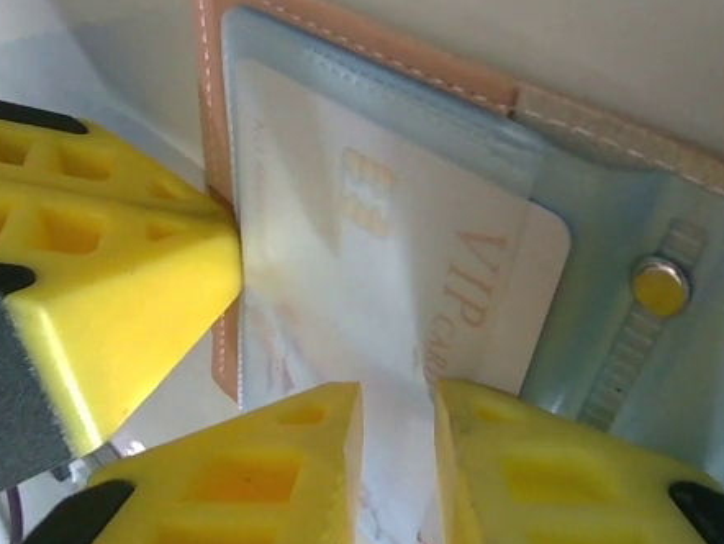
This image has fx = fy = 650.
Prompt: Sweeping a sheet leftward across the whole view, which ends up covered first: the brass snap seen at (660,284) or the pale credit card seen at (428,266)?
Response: The brass snap

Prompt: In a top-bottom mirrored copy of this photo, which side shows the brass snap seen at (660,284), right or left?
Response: Right

